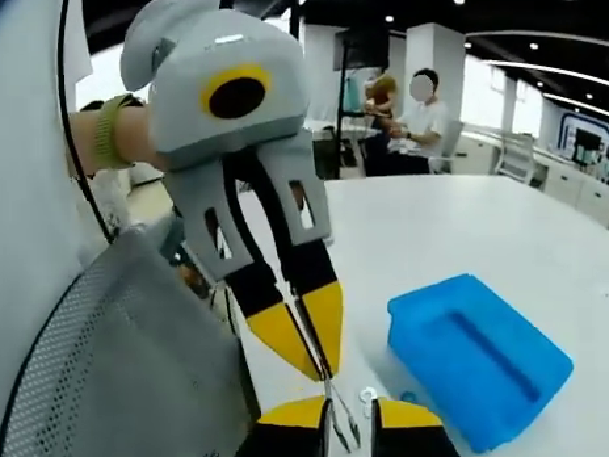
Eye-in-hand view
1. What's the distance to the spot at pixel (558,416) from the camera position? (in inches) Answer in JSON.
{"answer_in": 5.2}
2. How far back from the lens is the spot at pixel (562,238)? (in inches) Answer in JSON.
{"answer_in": 18.4}
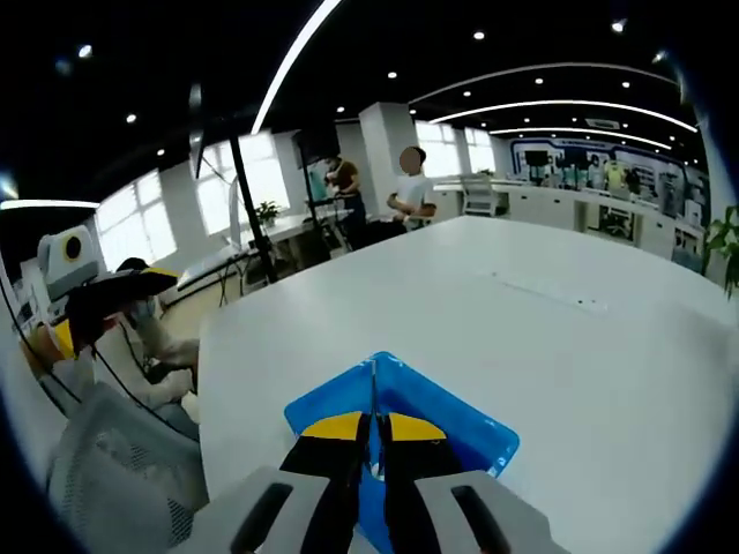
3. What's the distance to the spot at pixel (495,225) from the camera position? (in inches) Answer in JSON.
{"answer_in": 33.1}
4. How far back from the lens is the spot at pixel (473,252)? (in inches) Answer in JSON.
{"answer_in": 24.5}
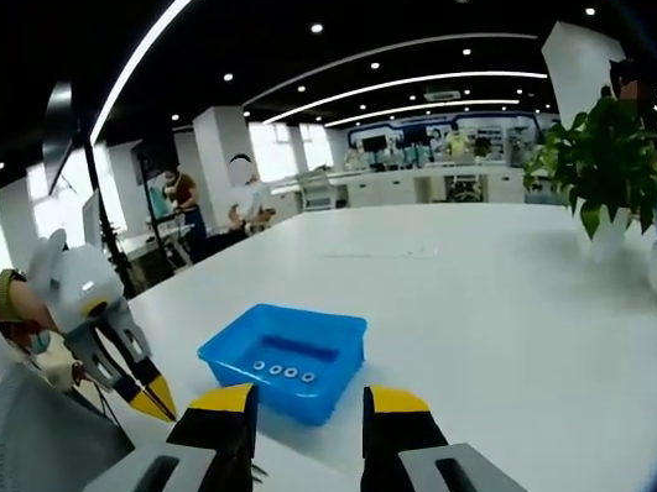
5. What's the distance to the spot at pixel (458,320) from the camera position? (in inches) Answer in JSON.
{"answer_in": 12.5}
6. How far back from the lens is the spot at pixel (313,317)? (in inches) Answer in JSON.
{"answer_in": 12.1}
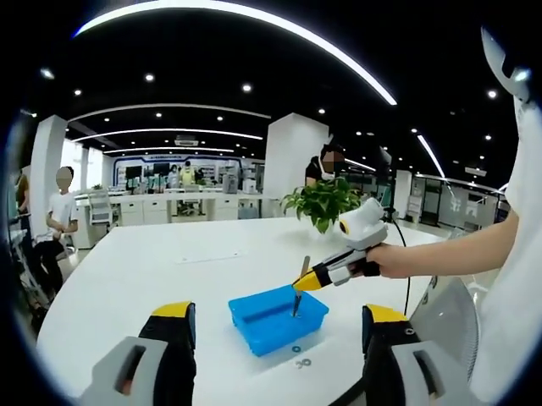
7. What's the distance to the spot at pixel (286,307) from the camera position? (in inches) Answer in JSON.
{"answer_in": 15.1}
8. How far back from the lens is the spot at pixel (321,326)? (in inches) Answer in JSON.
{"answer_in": 13.0}
